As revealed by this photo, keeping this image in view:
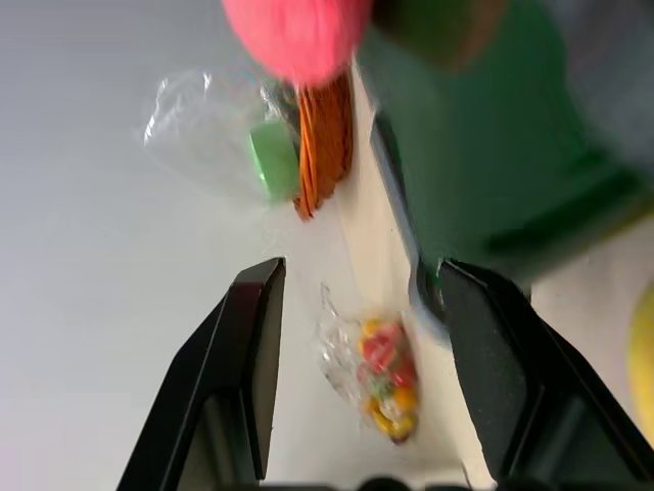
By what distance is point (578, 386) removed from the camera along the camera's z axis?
0.06m

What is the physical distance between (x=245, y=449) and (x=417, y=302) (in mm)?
65

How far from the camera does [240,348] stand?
6.6 cm

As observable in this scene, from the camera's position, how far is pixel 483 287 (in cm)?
8.0

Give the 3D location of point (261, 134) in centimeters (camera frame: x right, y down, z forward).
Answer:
(-7.6, -12.9, 46.3)

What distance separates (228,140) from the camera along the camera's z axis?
50.1 cm

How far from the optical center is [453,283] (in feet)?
0.31

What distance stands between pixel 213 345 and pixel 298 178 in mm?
453

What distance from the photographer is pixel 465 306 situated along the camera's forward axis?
3.44 inches

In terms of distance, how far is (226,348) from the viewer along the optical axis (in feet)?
0.22

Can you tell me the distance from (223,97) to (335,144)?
0.15 meters

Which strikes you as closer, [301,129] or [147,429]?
[147,429]

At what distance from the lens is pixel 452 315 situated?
0.319 ft

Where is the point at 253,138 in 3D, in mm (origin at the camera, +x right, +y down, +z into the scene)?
(-84, -125, 465)

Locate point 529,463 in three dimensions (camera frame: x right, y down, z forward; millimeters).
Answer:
(35, 37, 68)

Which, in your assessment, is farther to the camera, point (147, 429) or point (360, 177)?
point (360, 177)

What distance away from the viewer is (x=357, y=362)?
412 millimetres

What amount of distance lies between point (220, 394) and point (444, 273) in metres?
0.06

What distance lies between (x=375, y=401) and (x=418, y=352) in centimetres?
7.6

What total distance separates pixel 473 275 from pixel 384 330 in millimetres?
332
